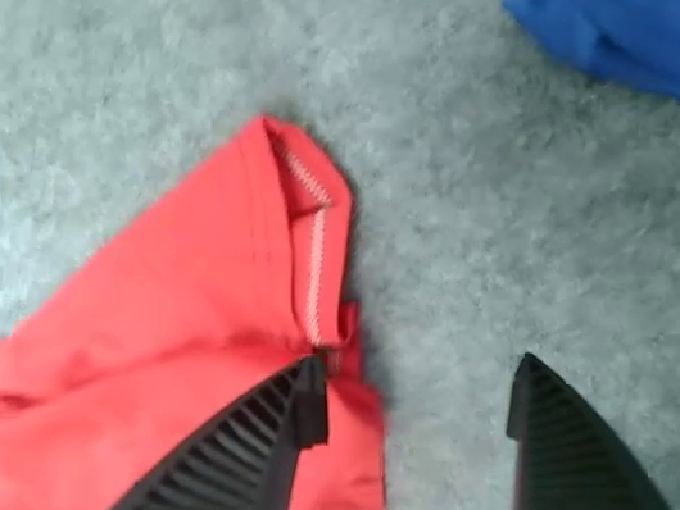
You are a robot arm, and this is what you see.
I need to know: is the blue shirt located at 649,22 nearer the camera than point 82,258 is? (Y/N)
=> Y
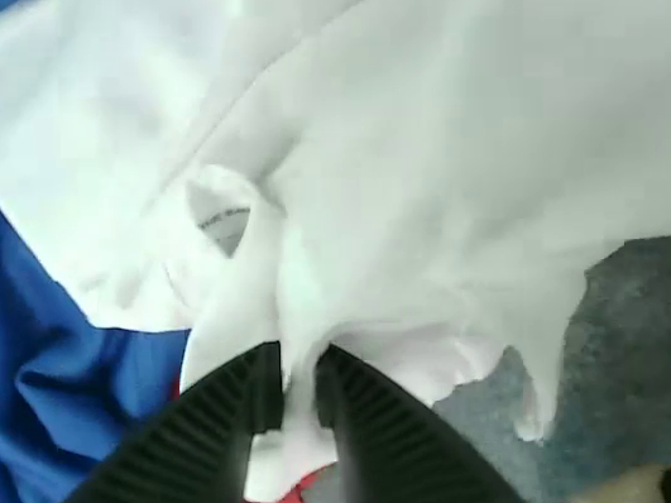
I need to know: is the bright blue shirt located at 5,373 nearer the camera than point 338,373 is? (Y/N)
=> N
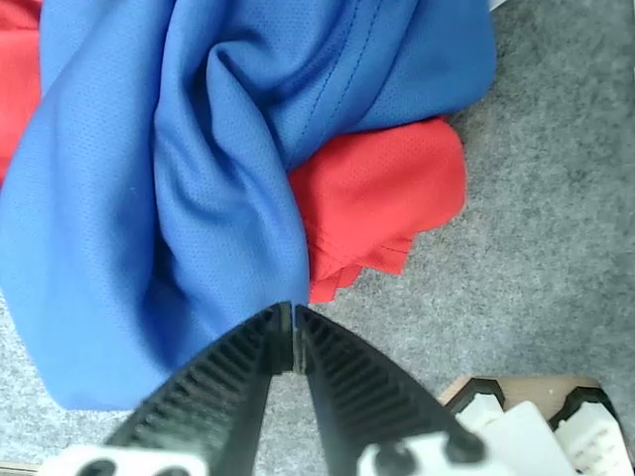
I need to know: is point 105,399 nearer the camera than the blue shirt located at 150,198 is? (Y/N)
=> N
